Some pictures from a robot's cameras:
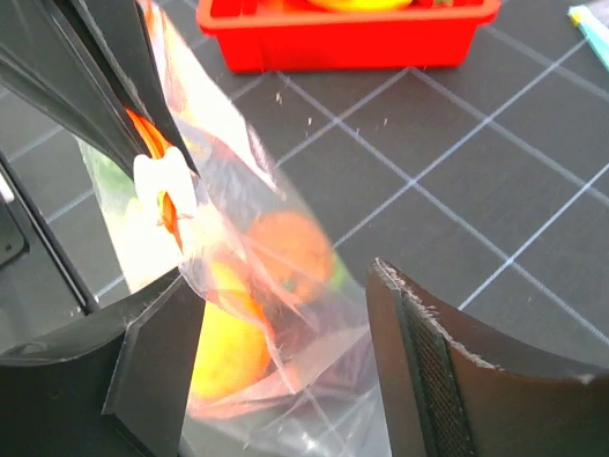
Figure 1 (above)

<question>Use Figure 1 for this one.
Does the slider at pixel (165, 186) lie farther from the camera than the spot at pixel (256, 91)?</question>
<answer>nope</answer>
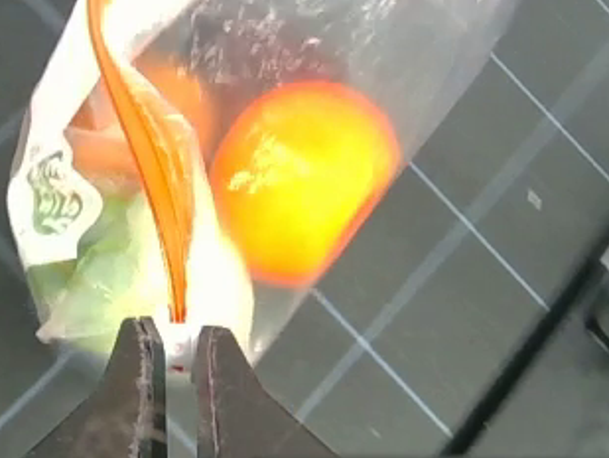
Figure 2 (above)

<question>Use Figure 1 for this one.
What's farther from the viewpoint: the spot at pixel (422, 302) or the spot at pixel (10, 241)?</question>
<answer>the spot at pixel (10, 241)</answer>
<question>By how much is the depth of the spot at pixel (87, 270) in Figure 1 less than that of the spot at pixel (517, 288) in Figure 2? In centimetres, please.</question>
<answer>8 centimeters</answer>
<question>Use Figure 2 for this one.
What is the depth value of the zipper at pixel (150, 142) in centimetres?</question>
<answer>15 centimeters</answer>
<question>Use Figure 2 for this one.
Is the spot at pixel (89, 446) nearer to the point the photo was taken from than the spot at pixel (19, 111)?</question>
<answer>yep</answer>
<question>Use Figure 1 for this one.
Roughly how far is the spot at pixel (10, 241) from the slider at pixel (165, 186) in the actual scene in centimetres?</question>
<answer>39 centimeters</answer>
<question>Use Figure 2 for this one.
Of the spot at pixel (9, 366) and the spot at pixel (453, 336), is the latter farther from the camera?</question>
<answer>yep</answer>
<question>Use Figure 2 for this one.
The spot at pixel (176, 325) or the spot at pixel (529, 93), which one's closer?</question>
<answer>the spot at pixel (176, 325)</answer>
